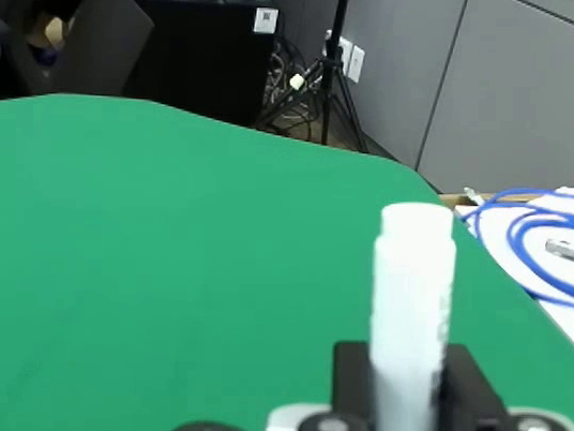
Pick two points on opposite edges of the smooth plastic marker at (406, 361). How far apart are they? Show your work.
Actual span ≈ 1.4 cm
Endpoints: (371, 358), (441, 364)
Span in pixels = √((441 - 371)² + (364 - 358)²) = 70 px
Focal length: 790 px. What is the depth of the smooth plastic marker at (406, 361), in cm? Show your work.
Distance from the camera = focal length · actual span / span in pixels = 790 · 1.4 / 70 = 15.8 cm
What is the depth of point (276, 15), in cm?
267.6
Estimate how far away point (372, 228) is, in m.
0.771
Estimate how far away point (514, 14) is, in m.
2.189
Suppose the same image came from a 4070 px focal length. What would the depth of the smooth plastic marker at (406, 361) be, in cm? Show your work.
Distance from the camera = focal length · actual span / span in pixels = 4070 · 1.4 / 70 = 81.4 cm
